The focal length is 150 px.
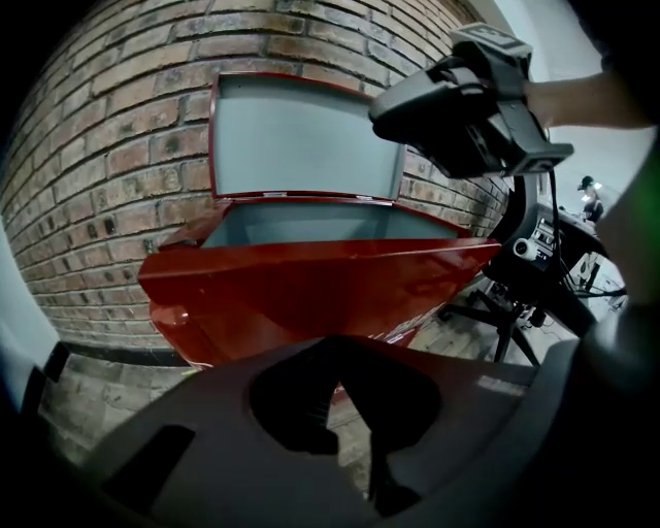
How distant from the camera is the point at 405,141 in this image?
0.123 metres

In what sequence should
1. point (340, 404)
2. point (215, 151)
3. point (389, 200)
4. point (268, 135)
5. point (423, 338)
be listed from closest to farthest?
point (215, 151) → point (268, 135) → point (389, 200) → point (340, 404) → point (423, 338)

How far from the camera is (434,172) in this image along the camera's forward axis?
1.177 feet

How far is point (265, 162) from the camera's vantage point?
0.207m

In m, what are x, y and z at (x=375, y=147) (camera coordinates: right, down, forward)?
(0.089, -0.234, 0.269)

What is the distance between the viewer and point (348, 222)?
1.016 feet

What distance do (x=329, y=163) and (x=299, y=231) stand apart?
0.439 ft

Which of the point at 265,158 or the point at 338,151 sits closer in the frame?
the point at 265,158

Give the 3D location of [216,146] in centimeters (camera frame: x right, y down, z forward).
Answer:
(-17.3, -17.2, 16.7)

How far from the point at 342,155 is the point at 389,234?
0.660 feet

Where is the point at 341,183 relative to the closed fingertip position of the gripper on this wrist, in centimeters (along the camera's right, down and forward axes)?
(1.0, -20.0, 15.8)

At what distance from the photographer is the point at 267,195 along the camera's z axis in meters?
0.215

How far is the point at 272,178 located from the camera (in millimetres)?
221

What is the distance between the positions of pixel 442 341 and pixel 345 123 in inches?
33.46

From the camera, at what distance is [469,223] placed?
1.845ft

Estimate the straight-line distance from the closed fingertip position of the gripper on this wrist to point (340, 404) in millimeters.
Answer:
457

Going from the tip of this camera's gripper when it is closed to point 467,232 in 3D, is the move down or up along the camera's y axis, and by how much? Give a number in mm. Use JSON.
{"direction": "up", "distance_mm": 96}

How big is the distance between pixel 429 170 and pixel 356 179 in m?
0.249

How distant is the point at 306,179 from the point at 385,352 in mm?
262

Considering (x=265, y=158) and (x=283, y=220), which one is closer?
(x=265, y=158)

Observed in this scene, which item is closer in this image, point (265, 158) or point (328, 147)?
point (265, 158)

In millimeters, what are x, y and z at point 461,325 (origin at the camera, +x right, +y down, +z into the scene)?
(681, 334, 647)

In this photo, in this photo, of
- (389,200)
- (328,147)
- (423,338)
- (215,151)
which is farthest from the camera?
(423,338)

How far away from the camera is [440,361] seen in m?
0.054

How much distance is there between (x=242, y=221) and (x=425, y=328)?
80.7cm

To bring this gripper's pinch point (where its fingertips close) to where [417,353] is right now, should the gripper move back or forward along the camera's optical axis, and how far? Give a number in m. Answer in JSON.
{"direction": "back", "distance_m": 0.045}

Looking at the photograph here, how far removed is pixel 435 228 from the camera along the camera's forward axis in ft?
0.760
